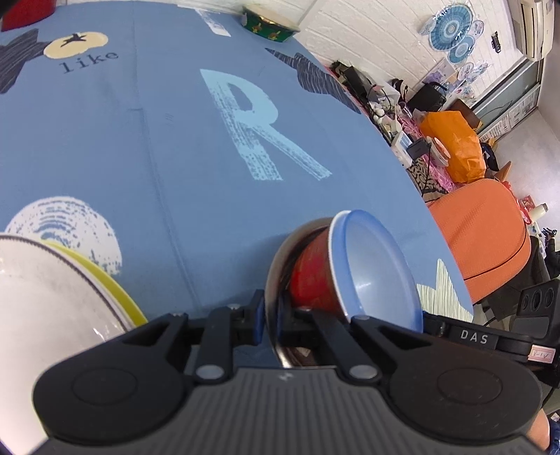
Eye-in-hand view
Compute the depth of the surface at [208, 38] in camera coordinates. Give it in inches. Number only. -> 13.9
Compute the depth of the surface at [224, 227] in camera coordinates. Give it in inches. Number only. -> 7.8
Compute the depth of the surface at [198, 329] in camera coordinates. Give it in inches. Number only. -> 3.5
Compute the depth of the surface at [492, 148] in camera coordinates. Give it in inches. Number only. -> 98.0
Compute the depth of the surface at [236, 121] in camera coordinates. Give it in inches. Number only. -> 10.6
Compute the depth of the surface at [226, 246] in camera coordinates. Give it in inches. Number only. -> 7.6
